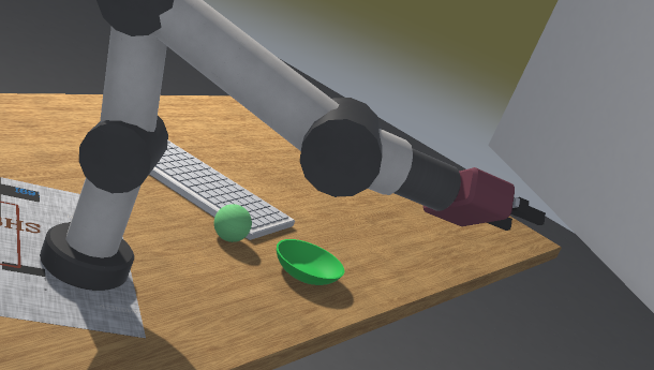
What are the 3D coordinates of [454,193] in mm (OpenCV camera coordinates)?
(141, 10, 1029)

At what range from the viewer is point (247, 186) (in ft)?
5.32

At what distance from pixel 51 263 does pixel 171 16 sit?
338mm

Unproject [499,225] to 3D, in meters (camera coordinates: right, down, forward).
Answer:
(0.209, 0.049, 1.122)

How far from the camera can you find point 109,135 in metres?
1.05

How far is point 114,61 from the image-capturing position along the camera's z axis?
41.23 inches

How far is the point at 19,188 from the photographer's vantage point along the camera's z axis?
1.29 m

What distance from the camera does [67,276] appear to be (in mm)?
1107

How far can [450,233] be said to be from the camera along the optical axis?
1812 mm

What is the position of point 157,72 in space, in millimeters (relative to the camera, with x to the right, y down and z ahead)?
(-195, -129, 1060)

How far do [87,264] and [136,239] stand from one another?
0.18 meters

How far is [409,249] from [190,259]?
48.9 cm

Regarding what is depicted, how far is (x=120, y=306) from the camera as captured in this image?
1116mm

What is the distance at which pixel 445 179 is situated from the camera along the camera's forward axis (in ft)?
3.35

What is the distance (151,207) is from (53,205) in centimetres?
16.3

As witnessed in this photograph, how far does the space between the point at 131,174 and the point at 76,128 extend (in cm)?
53.6

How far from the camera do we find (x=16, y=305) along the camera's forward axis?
1.03 metres
